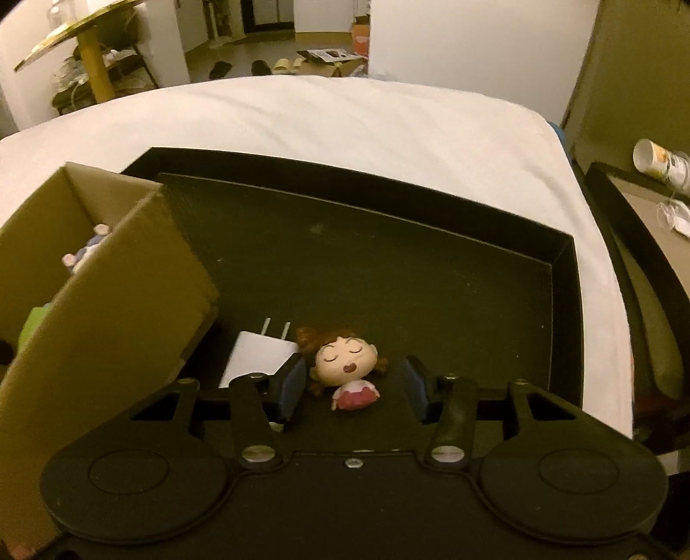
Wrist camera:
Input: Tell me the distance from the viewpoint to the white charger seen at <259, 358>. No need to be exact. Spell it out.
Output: Sixteen centimetres
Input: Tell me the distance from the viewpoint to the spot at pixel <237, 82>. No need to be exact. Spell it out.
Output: Forty-four centimetres
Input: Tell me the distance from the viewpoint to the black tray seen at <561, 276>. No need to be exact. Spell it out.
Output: Twenty centimetres
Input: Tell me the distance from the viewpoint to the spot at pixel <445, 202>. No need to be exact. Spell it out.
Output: Twenty-two centimetres
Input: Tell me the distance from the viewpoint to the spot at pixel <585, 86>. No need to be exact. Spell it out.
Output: Eighty-five centimetres
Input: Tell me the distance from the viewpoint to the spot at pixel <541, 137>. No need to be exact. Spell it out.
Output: Thirty-three centimetres
